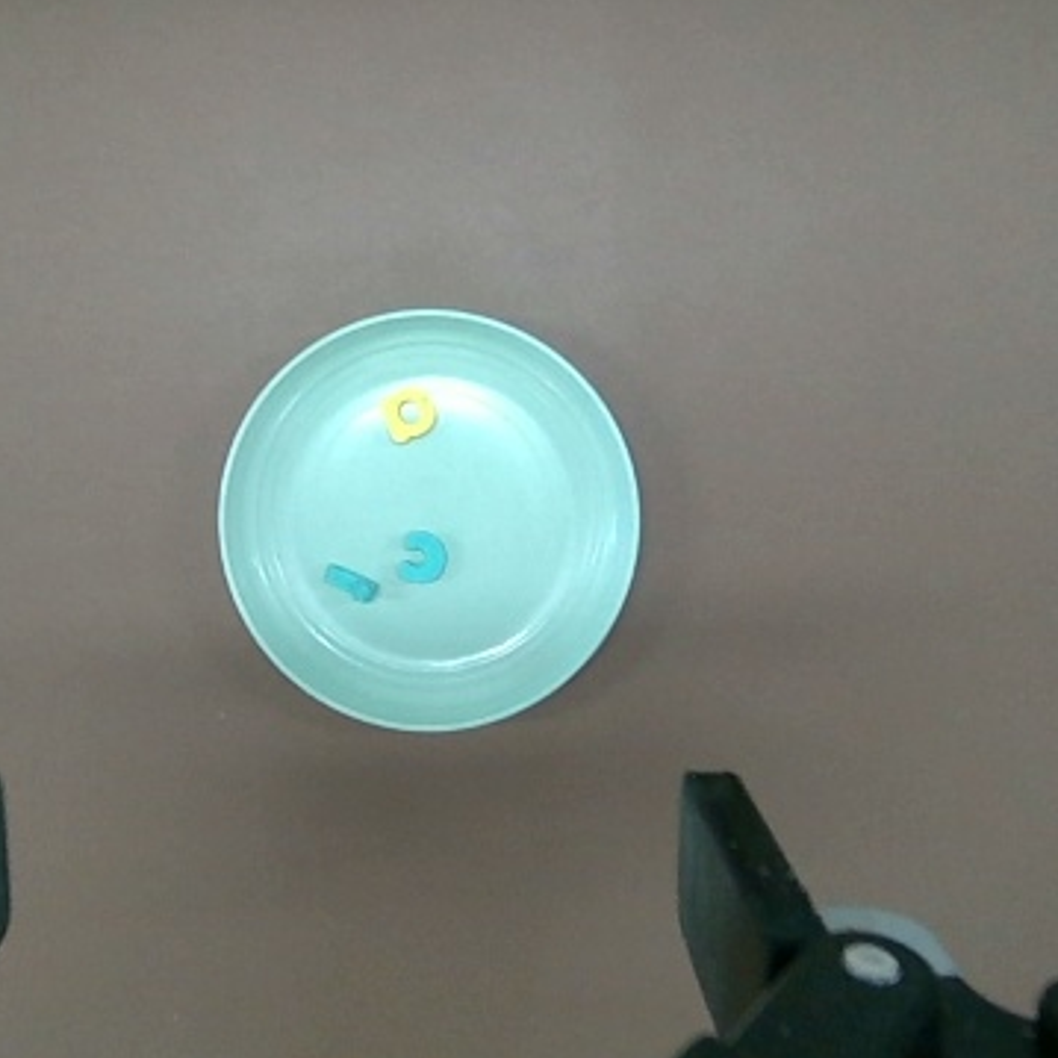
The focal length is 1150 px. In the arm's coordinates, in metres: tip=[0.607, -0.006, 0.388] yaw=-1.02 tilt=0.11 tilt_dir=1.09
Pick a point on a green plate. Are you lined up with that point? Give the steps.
Green plate: pixel (425, 487)
Spot straight below the gripper: (445, 497)
Offset right in the image ≈ -0.009 m
Offset up in the image ≈ 0.006 m
Image right, in the arm's axes = (cos(yaw), sin(yaw)) = (cos(-1.02), sin(-1.02)) = (0.523, -0.852)
Image up, in the arm's axes = (-sin(yaw), cos(yaw)) = (0.852, 0.523)
Move = offset right × image right + offset up × image up = -0.009 × (0.523, -0.852) + 0.006 × (0.852, 0.523) = (0.000, 0.011) m
Target = tip + move = (0.607, -0.006) + (0.000, 0.011) = (0.607, 0.005) m
Distance to move = √(0.000² + 0.011²) = 0.011 m
Lined up (within 0.02 m)? 0.011 < 0.02, so yes
